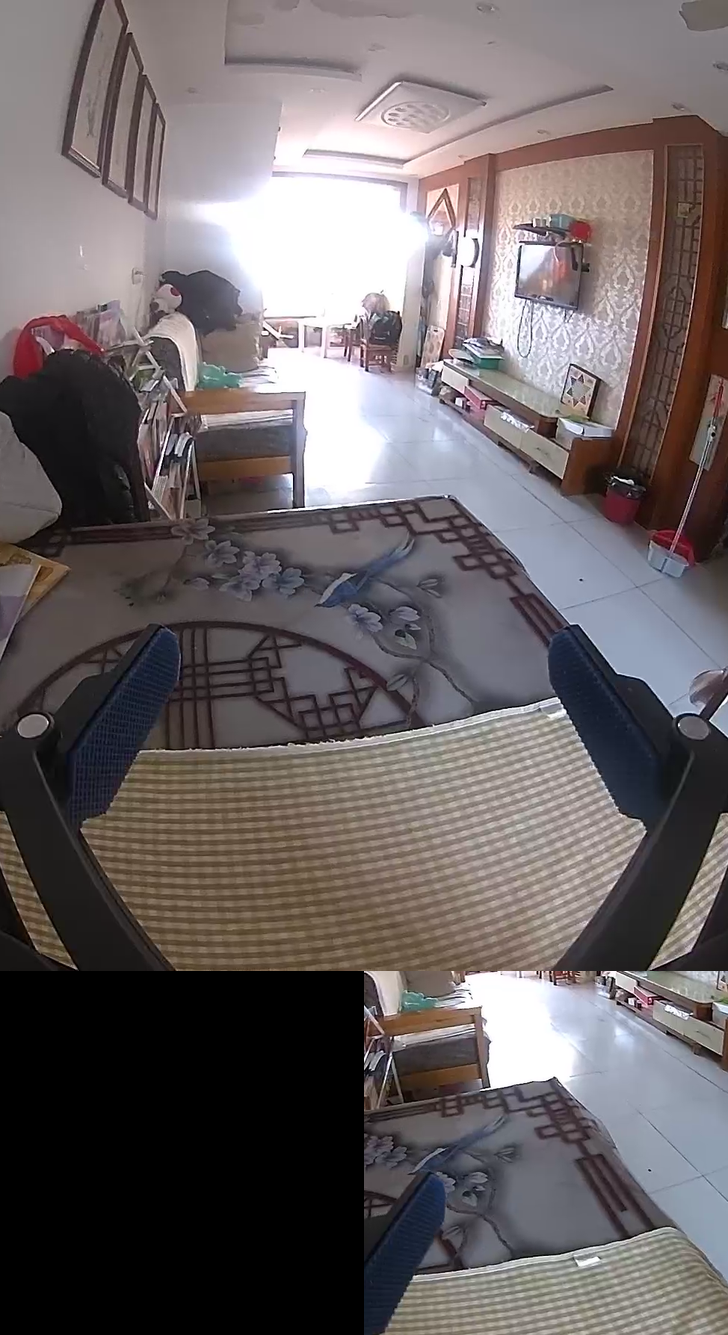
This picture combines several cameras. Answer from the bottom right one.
Need depth of the TV cabinet seen at (695, 1023) from the camera.
Answer:
8.4ft.
What depth would a depth sensor at the camera report for point (663, 1275)?
Answer:
1.3ft.
is point (652, 1290) closer than 0.75ft to the camera
Answer:
Nope.
Is point (567, 1052) further away from the camera than point (507, 1264)?
Answer:
Yep.
How far back from point (704, 1032) is point (643, 1023) along the optical axis?
Answer:
2.6ft.
Tell me the distance from the camera to point (495, 980).
Answer:
16.4ft.
Could you work out the distance between the TV cabinet seen at (695, 1023) and point (652, 1290)?
Answer:
8.5ft.
